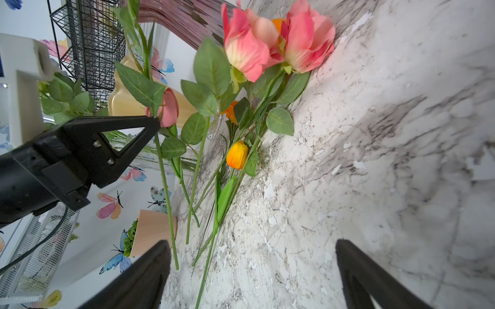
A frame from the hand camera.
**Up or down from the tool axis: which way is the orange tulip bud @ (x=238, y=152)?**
down

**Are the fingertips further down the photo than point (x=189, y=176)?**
yep

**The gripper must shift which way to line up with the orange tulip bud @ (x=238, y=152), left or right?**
left

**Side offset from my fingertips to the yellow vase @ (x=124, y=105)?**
left by 248 mm

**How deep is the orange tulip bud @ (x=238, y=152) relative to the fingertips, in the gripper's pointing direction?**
roughly 194 mm

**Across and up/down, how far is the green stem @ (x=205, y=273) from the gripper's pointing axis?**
left by 89 mm; down by 268 mm

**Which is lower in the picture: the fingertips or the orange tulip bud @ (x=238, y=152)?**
the fingertips

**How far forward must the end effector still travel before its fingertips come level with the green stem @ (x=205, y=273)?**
roughly 147 mm

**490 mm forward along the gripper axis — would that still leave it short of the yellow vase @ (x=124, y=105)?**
nope

